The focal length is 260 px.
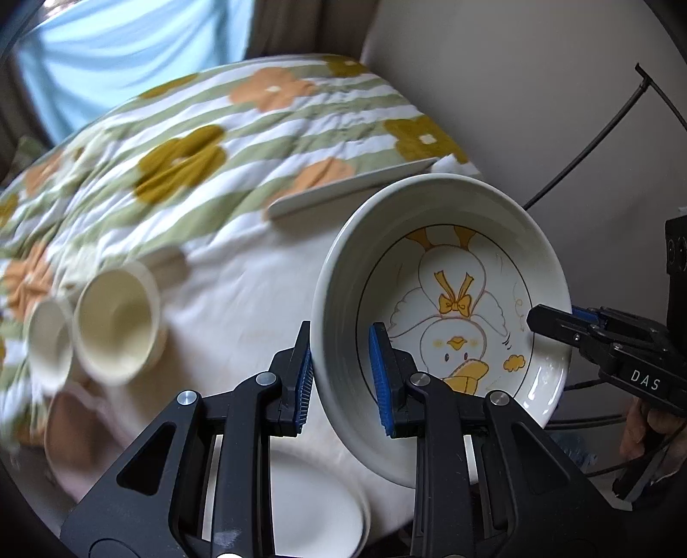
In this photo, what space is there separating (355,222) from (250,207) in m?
0.437

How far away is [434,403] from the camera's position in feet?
0.214

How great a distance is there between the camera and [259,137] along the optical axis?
601 mm

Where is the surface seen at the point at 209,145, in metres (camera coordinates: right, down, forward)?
(-0.347, -0.306, 0.569)

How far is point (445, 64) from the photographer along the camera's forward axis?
703 millimetres

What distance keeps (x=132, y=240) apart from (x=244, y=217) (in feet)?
0.855

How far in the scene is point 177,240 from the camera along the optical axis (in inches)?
16.85

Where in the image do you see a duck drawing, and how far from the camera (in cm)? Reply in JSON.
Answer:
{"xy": [451, 309], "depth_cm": 14.2}

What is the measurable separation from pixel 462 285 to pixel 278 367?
0.116 metres

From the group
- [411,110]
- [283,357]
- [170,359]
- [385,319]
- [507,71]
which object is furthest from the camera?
[411,110]

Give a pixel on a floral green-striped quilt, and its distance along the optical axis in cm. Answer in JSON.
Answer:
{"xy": [206, 142], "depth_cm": 57.0}

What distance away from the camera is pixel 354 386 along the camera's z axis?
0.369 feet

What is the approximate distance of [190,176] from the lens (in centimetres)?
51.5

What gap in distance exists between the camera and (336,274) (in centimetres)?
11.5

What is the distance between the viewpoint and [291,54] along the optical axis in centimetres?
89.1

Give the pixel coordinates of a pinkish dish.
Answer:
[73,438]

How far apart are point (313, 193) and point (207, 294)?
164 mm

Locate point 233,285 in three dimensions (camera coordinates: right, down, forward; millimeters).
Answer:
(-115, 22, 260)

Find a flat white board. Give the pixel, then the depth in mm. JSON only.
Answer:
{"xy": [352, 189], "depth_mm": 325}

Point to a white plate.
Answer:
[309, 507]

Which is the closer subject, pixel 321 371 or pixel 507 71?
pixel 321 371
